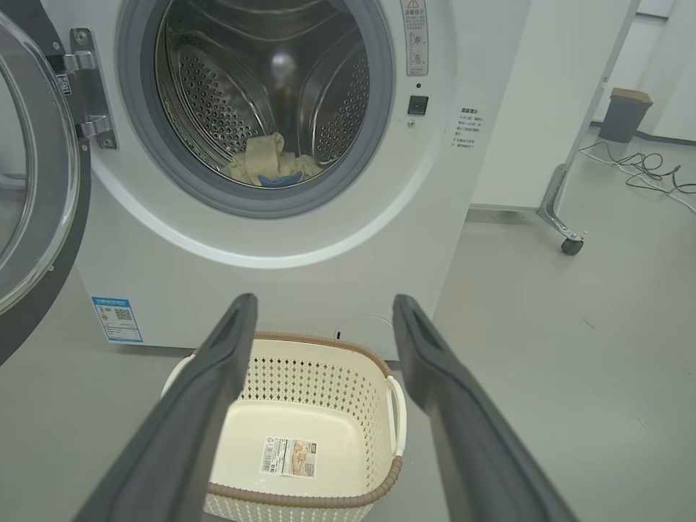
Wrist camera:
the spot at x=568, y=380 or the grey bin @ x=627, y=114 in front: spot at x=568, y=380
the spot at x=384, y=182 camera depth (inches): 19.0
farther item, the spot at x=280, y=38 vs the spot at x=360, y=180: spot at x=280, y=38
the spot at x=658, y=272 distance from viewpoint (inches): 44.2
the spot at x=494, y=217 camera depth (inches): 52.7
the spot at x=283, y=452 depth (from camera) (inches): 20.5
